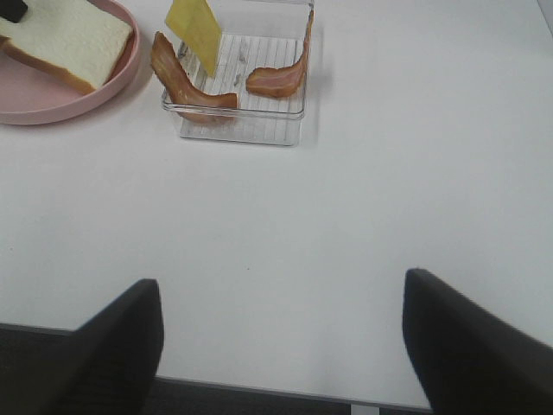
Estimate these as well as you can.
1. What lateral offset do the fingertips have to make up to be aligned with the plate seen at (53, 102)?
Left 22.3 cm.
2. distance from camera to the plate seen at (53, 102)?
45.0 cm.
